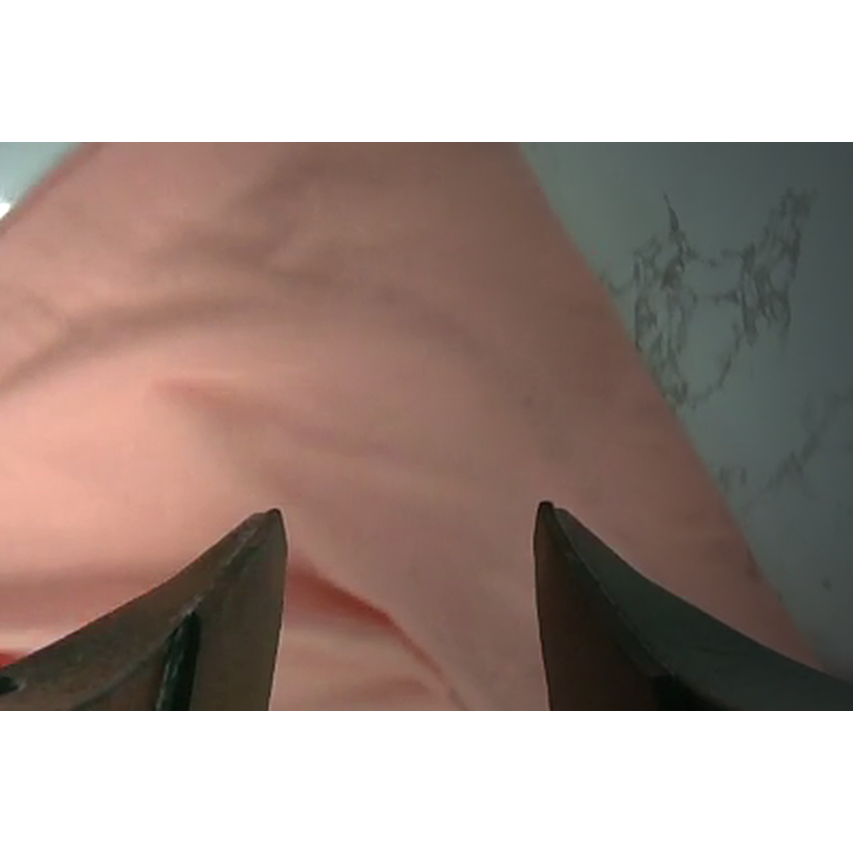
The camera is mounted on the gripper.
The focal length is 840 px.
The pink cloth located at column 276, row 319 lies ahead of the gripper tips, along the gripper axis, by 91 millimeters.
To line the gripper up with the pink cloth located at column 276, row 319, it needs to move 37 millimeters to the left.
